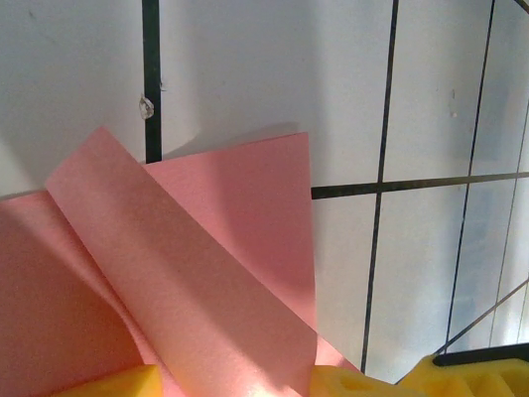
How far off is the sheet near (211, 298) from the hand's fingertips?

2 cm

